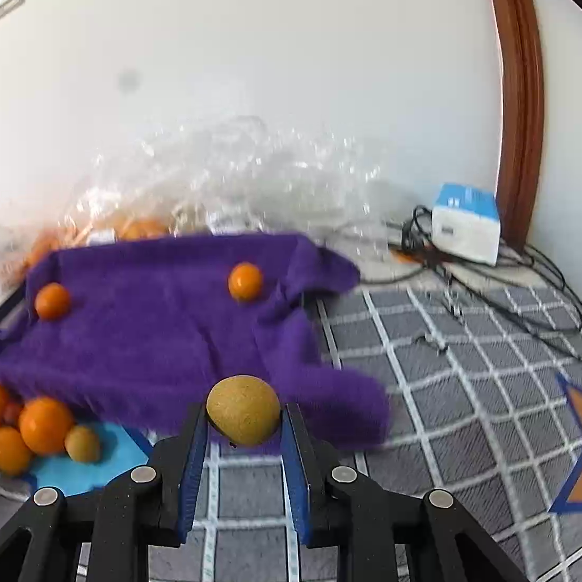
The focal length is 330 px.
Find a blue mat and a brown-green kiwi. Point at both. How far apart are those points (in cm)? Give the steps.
Blue mat: pixel (78, 470), depth ≈ 18.2 cm
Brown-green kiwi: pixel (244, 409), depth ≈ 11.0 cm
Gap in the image plane ≈ 12.8 cm
Depth gap = 18.2 - 11.0 = 7.2 cm
Distance = √(gap in the image plane² + depth gap²) = √(12.8² + 7.2²) = 14.7 cm
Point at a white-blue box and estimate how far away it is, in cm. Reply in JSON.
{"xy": [466, 225], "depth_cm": 29.2}
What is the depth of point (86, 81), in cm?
33.5
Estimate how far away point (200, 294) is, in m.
0.303
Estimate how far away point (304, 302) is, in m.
0.243
